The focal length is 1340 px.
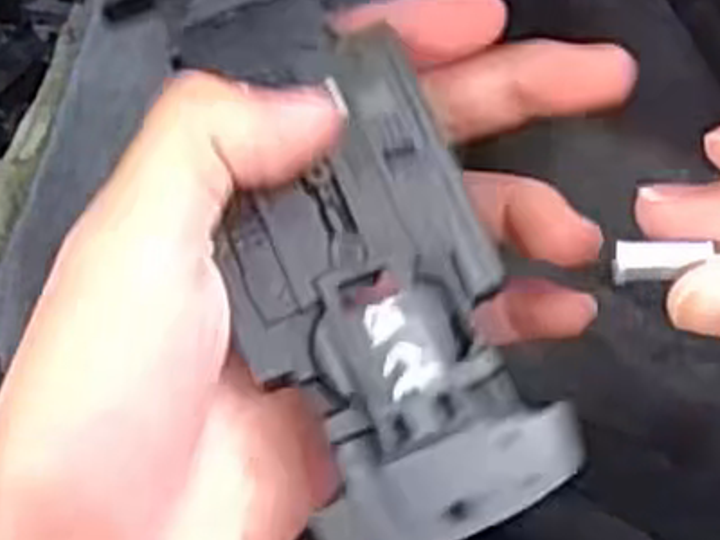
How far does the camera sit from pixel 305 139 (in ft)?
0.745

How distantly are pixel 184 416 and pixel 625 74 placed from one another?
0.321ft

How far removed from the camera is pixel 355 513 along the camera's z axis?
232 mm

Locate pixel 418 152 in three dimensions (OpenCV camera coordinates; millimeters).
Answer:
(10, -21, 240)

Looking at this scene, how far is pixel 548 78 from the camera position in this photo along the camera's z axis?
24.2 cm

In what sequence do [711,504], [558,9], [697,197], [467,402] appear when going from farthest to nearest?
[558,9] → [711,504] → [467,402] → [697,197]

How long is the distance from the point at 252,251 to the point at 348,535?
52 millimetres

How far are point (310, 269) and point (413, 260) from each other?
1.8 cm

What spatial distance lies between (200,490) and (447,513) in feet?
0.144

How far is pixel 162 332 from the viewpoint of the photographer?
21.8 centimetres

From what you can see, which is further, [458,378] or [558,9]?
[558,9]

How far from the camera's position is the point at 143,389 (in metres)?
0.217

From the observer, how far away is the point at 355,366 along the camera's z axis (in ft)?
0.756

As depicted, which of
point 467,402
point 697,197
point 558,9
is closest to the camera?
point 697,197

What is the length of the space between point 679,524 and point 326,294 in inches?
6.21

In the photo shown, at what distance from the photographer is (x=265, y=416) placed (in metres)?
0.246

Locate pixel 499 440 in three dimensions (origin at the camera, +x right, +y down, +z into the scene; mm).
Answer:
(25, 30, 238)

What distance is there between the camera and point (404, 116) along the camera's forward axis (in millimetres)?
241

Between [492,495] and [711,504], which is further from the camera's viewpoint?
[711,504]

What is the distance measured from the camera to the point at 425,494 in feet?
0.769

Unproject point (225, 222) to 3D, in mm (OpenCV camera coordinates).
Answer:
(-23, -8, 233)

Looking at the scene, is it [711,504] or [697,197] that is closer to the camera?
[697,197]

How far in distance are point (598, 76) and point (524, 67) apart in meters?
0.014
